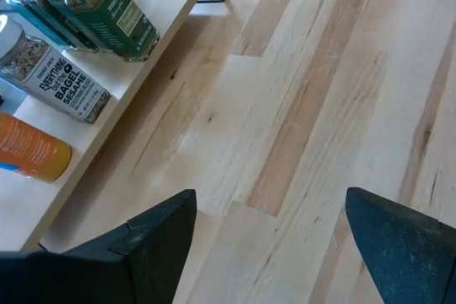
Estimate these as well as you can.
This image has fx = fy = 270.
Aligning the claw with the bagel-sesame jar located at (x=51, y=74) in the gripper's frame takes 19.1 cm to the left and 3.9 cm up.
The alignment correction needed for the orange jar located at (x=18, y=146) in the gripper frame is 21.4 cm to the left and 2.1 cm down.
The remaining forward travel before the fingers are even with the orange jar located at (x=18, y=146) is 13.4 cm.
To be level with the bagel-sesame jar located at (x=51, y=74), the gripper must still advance 16.8 cm.
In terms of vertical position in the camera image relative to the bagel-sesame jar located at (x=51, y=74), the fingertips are further down.
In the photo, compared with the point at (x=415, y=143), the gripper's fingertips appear lower.
